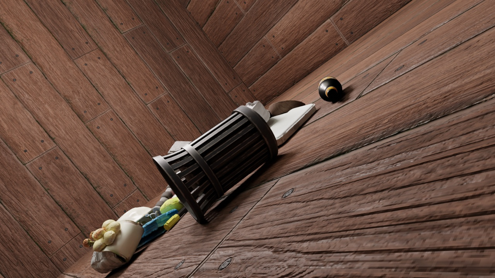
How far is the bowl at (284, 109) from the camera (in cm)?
110.8
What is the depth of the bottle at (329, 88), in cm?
90.6
